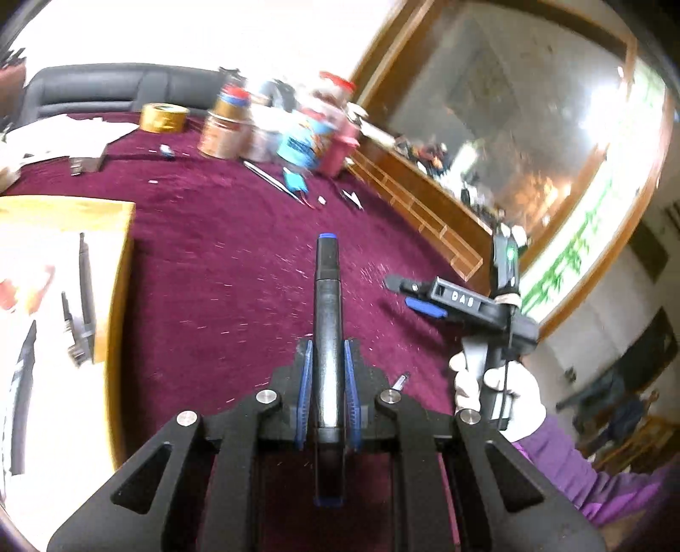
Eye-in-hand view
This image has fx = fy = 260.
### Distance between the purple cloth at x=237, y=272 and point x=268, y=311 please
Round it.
About 2 inches.

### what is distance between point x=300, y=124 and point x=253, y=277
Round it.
About 13 inches.

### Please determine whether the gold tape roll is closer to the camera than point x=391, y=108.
Yes.

